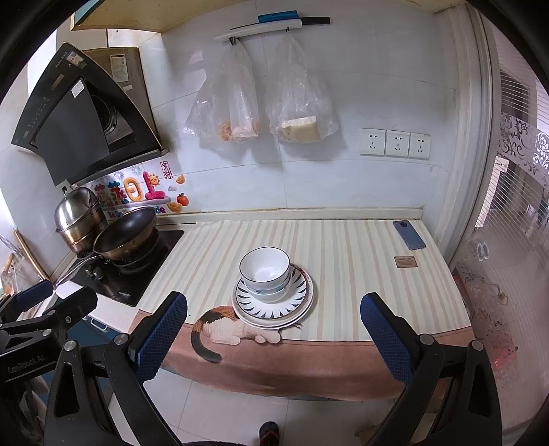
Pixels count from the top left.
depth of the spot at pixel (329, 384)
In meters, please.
Roughly 0.364m from the viewpoint.

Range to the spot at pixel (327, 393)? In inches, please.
Its depth is about 15.3in.

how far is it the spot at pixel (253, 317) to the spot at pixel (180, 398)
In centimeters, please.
roughly 99.0cm

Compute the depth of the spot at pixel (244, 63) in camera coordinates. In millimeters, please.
It's 447mm away.

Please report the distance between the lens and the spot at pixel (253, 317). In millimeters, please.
451mm from the camera.

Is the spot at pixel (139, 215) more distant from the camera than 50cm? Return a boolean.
True

